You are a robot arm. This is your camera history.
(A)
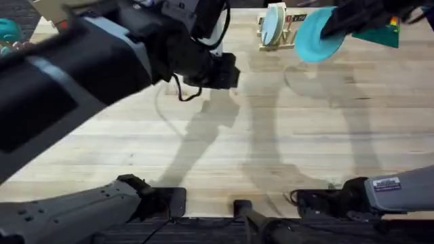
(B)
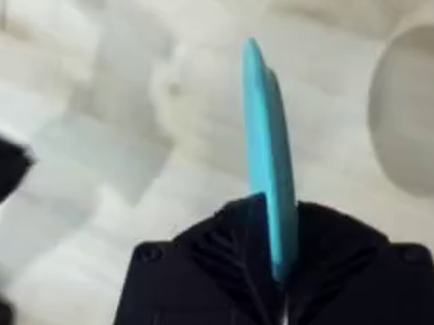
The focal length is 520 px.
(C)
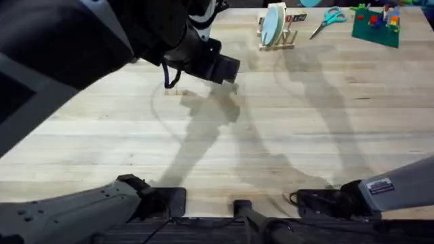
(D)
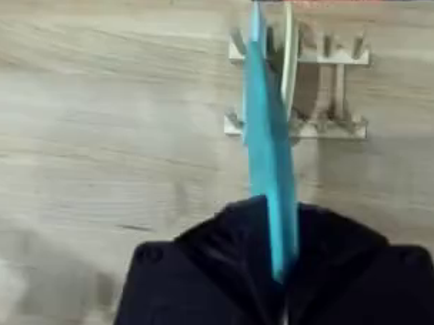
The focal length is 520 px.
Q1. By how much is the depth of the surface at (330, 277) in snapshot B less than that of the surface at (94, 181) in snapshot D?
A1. 36.4cm.

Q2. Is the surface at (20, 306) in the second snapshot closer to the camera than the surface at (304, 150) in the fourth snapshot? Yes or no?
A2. No.

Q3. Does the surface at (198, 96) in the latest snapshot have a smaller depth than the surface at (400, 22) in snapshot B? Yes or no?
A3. No.

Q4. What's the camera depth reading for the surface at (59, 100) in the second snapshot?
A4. About 51.7cm.

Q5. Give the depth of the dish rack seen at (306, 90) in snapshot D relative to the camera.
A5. About 47.1cm.

